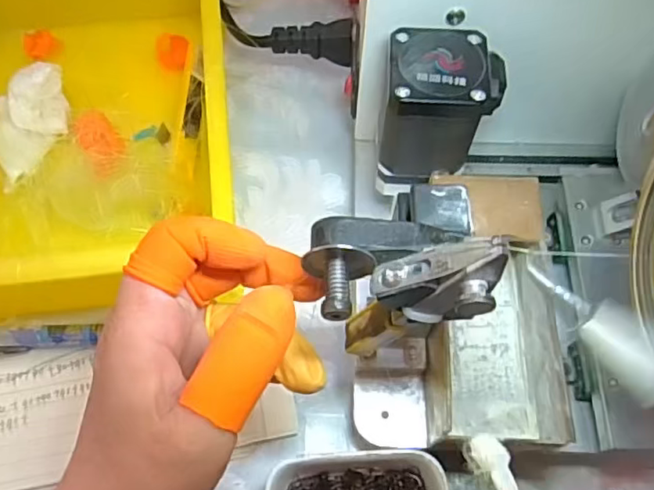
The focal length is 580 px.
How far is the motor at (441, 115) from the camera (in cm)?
26.5
